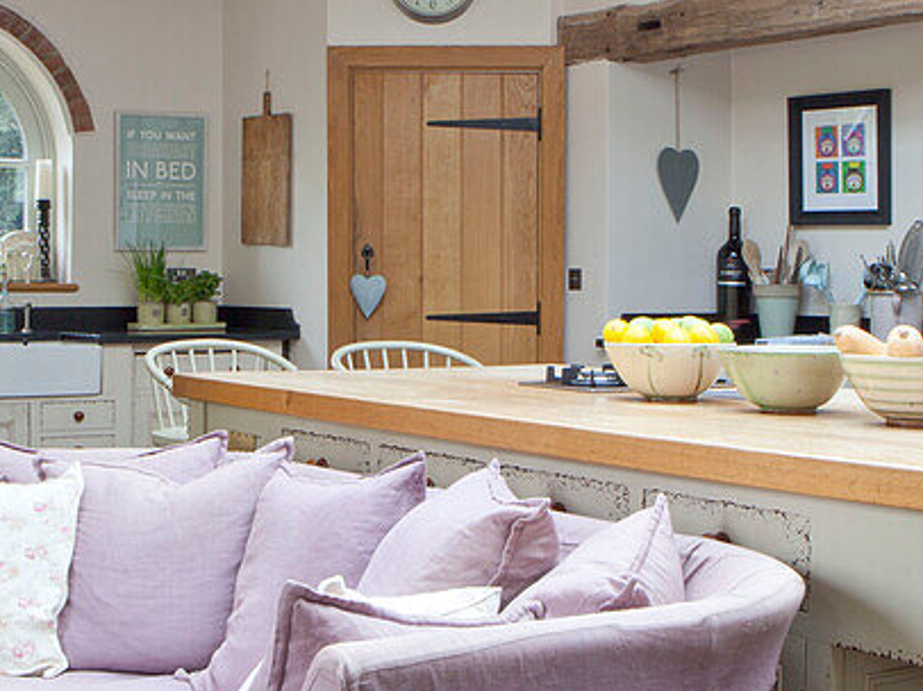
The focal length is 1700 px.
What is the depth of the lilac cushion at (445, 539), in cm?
243.9
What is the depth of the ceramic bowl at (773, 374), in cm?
303.5
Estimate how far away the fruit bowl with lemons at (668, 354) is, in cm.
333.8
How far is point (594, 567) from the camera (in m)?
2.203
